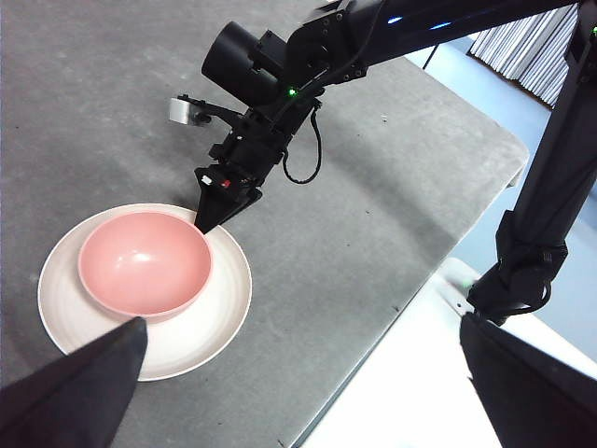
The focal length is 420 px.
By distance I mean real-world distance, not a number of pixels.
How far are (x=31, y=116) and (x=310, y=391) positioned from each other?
494mm

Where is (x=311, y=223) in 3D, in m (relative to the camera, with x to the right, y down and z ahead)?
(0.008, -0.002, 0.590)

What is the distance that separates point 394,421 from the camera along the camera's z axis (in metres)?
0.45

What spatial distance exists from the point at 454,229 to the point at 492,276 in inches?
5.69

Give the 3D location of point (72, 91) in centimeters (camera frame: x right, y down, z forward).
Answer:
(-33.3, -19.1, 60.8)

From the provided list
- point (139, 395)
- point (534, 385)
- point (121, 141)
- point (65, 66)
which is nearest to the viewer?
point (534, 385)

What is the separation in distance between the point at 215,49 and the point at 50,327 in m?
0.30

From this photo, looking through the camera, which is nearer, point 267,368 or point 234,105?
point 267,368

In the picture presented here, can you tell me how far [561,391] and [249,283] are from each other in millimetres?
419

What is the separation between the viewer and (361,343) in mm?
495

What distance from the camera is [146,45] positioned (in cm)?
73.4

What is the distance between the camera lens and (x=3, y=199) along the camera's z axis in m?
0.47

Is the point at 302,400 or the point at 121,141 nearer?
the point at 302,400

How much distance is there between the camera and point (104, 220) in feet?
1.51

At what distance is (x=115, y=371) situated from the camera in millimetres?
105

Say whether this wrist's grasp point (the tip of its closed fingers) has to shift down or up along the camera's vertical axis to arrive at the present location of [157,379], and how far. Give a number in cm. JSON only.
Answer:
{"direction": "down", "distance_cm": 11.0}

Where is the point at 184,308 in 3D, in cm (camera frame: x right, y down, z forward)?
(-12.4, 8.6, 43.3)

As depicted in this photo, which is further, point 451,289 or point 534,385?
point 451,289

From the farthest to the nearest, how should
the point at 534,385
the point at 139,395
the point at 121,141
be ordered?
the point at 121,141
the point at 139,395
the point at 534,385

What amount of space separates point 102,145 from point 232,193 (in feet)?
0.72

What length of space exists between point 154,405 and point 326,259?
0.27 metres

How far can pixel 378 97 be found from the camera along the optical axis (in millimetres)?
870

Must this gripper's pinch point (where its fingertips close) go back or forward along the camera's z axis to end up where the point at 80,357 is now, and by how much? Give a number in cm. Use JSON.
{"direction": "back", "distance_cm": 2.6}

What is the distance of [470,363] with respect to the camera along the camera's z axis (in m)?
0.11

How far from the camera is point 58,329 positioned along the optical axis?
39.4cm

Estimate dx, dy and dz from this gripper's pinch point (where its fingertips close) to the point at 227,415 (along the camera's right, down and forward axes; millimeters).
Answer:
(-75, 151, 278)

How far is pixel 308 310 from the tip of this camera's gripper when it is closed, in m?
0.38
